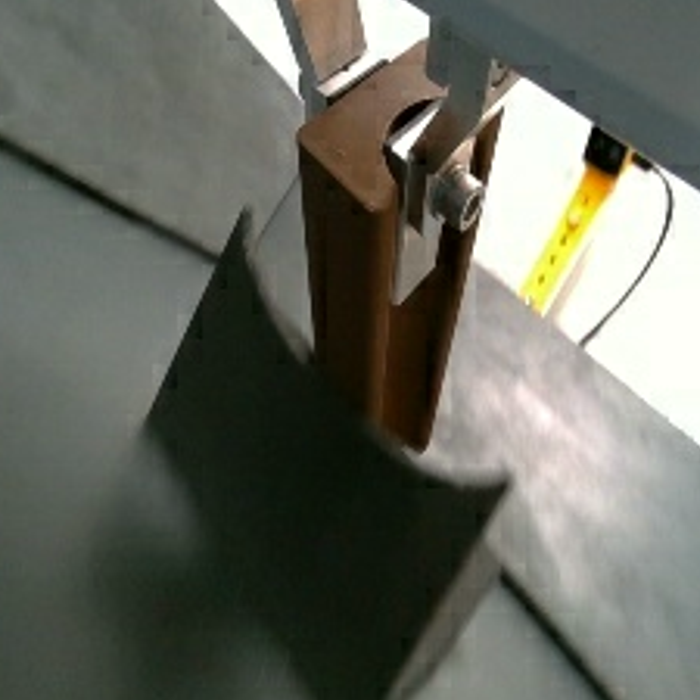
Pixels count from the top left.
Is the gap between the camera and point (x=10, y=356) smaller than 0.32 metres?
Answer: yes
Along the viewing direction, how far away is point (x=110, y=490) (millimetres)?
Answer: around 149 millimetres
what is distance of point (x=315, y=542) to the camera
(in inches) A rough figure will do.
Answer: around 6 inches
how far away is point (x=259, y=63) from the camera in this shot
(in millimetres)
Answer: around 536 millimetres
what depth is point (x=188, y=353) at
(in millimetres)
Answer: around 187 millimetres
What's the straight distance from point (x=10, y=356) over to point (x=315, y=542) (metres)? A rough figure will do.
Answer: around 0.11 metres
